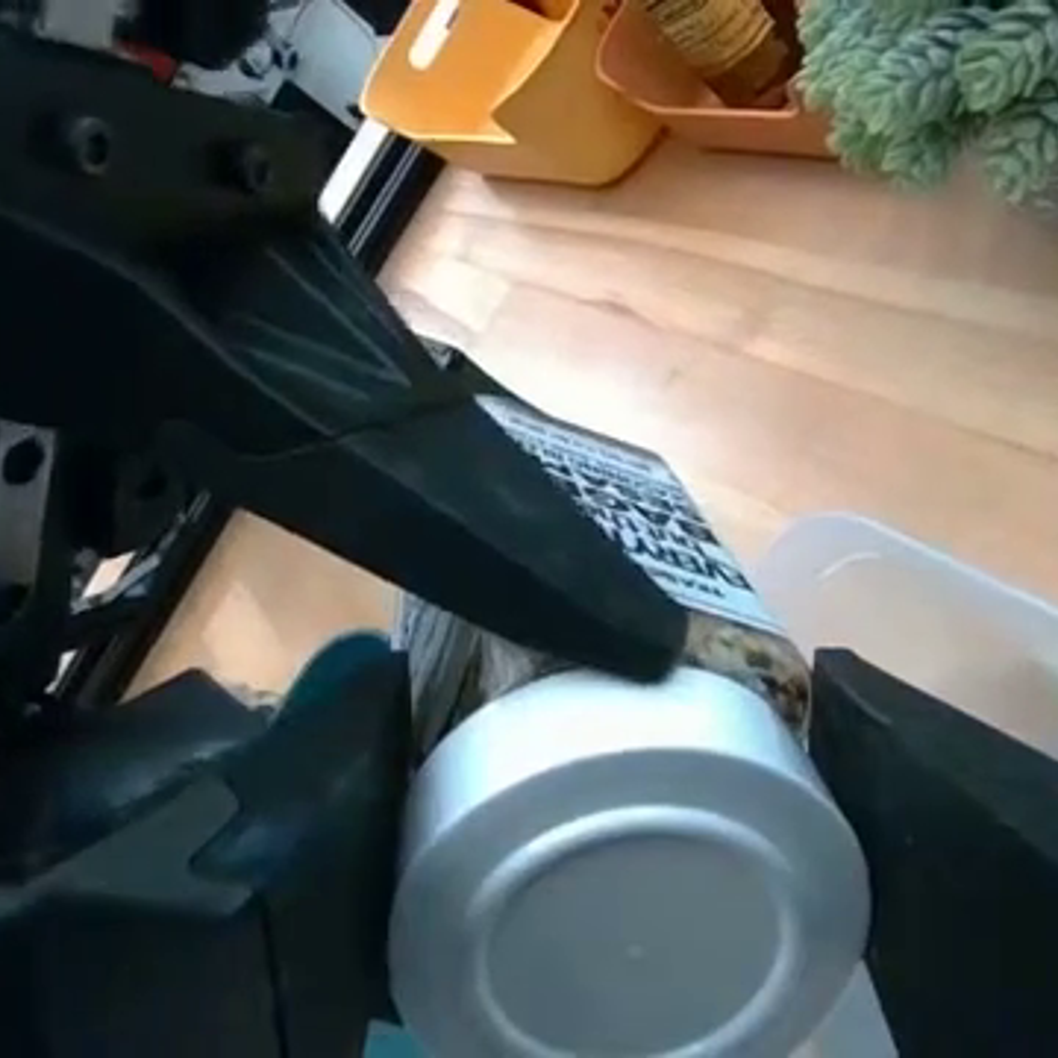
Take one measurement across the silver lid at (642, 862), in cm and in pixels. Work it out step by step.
True size ~ 4.1 cm
Edges: (401, 862), (865, 862)
Apparent size = 865 - 401 = 464 px
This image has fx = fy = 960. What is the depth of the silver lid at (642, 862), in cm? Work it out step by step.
Distance from the camera = focal length * true size / apparent size = 960 * 4.1 / 464 = 8.5 cm
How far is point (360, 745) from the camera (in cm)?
7.8
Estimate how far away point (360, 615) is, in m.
0.501
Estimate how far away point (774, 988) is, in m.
0.086
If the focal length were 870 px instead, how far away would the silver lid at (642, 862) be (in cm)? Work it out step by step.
Distance from the camera = focal length * true size / apparent size = 870 * 4.1 / 464 = 7.7 cm
